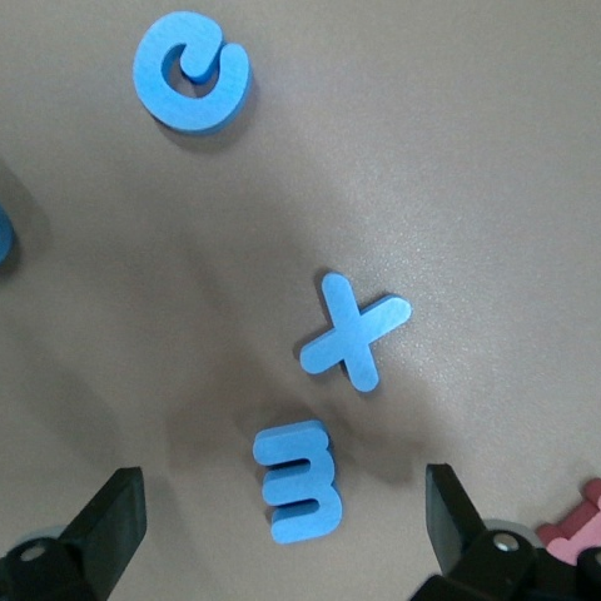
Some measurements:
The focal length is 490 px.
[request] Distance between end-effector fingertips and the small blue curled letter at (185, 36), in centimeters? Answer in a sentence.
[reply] The distance separating the small blue curled letter at (185, 36) from the fingertips is 13.9 cm.
